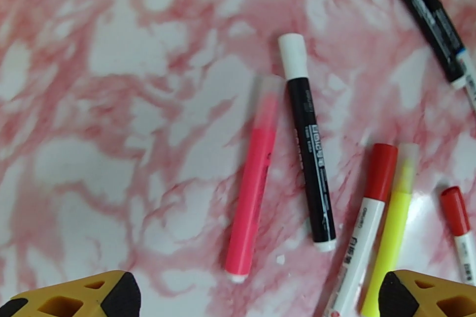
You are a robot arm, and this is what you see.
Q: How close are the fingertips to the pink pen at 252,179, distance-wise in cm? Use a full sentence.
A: The pink pen at 252,179 is located 11.3 centimeters from the end effector's fingertips.
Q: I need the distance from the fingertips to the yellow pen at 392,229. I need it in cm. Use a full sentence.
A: From the end effector fingertips to the yellow pen at 392,229 it is 15.2 centimeters.
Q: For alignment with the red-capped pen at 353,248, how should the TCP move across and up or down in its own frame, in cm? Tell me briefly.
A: Move 7.1 centimeters to the right and 8.0 centimeters down.
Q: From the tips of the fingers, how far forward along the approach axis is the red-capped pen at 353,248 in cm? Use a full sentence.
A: For the fingertips to be even with the red-capped pen at 353,248, the arm must advance 7.9 centimeters.
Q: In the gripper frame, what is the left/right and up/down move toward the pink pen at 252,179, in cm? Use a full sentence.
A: It's 0.7 centimeters to the right and 3.8 centimeters down in the gripper's frame.
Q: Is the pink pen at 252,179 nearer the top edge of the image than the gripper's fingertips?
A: Yes.
